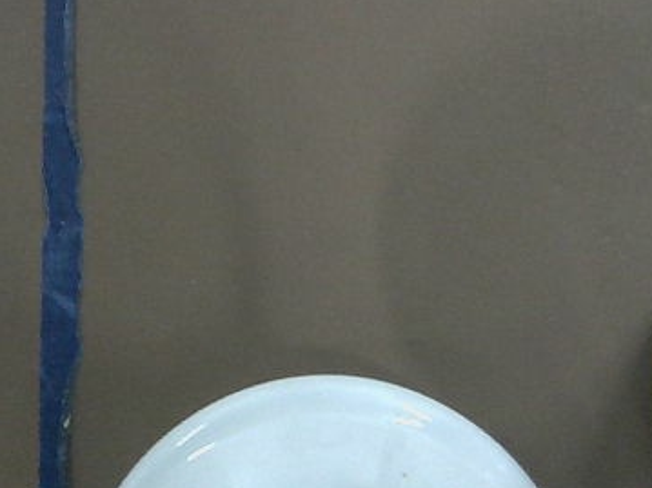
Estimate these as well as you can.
How far does the camera sit from point <108, 467>? Answer in m. Digits only.

0.198

How far are point <108, 467> and point <217, 156> from each other? Answer in m. Digits only.

0.077

What depth would a depth sensor at the camera report for point <195, 476>? Answer in m. Digits only.

0.184

What's the depth of point <298, 2> in this frame? Answer in m. Digits only.

0.205

What's the z-distance of point <266, 459> from the camera? Answer in m. Digits only.

0.184

How far does the camera sit from point <464, 229>? Answer in m. Digits only.

0.204

please estimate depth for point <217, 156>
Answer in m. Digits only.

0.202

What's the camera's distance to point <376, 343>? Answer in m. Digits only.

0.202

